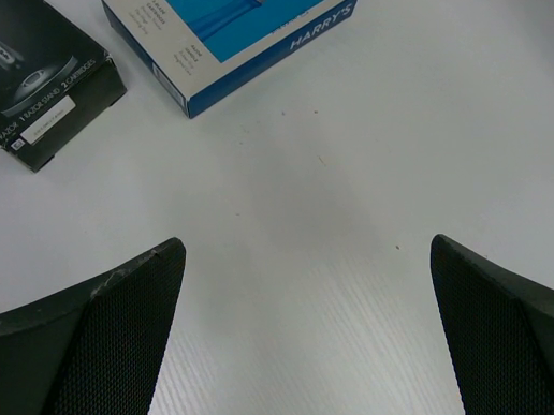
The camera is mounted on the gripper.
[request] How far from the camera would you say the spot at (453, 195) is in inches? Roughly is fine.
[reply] 14 inches.
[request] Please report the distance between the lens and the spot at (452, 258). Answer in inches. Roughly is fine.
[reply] 5 inches.
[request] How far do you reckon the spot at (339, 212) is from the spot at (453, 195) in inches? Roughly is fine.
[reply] 4 inches.
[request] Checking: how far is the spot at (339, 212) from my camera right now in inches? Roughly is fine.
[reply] 14 inches.
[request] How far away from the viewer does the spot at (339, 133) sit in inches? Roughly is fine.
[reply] 14 inches.
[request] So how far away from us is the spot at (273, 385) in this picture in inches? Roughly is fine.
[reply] 12 inches.
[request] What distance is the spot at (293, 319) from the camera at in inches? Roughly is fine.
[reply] 13 inches.
